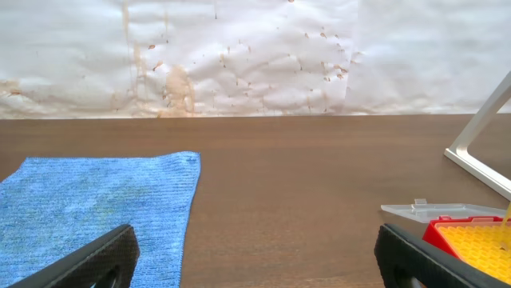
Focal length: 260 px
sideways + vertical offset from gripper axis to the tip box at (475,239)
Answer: right by 204 mm and down by 112 mm
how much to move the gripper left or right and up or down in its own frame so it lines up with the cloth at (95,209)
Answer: left by 220 mm and down by 156 mm
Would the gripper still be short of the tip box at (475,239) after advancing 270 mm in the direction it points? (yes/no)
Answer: no
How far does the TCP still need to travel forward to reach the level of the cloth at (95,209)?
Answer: 185 mm
